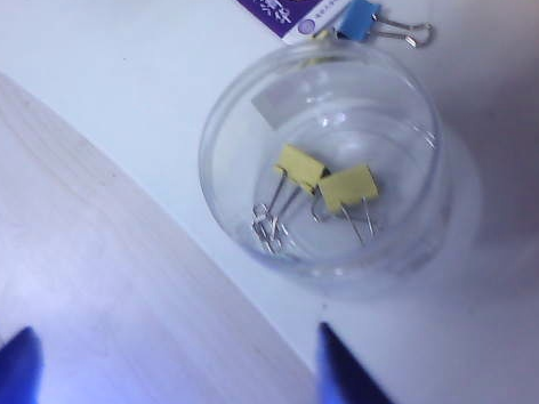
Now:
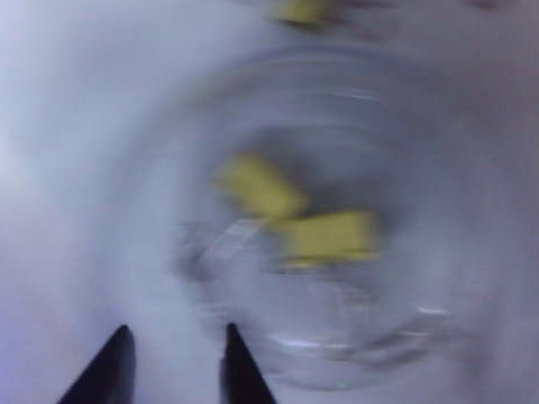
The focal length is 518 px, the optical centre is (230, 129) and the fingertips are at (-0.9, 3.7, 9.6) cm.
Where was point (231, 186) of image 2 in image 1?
[277, 166]
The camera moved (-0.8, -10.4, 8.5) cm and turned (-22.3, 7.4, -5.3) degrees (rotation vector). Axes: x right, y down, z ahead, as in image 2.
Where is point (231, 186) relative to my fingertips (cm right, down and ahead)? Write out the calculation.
In image 1: (277, 166)
Lens distortion: small
With the camera's turn undone = (277, 166) rotated by (22.3, -7.4, 5.3) degrees = (216, -40)
Disparity in y = -40 - 186 = -226 px
Pixels from centre = -40 - 129 = -169 px
Depth = (focal length × move down - pixels from centre × move ahead) / disparity = (518 × (-10.4) - (-169) × 8.5) / (-226) = (-5387.2 - (-1436.5)) / (-226) = -3950.7 / (-226) = 17.5 cm
Right of the camera = (x - centre x) × depth / focal length = (231 - 230) × 17.5 / 518 = 0.0 cm
Down from the camera = (y - centre y) × depth / focal length = (186 - 129) × 17.5 / 518 = 1.9 cm
Offset = (right, down, depth) - fingertips = (0.0, 1.9, 17.5) - (-0.9, 3.7, 9.6) = (0.9, -1.8, 7.9) cm
Would closing now pinch that exact spot? no
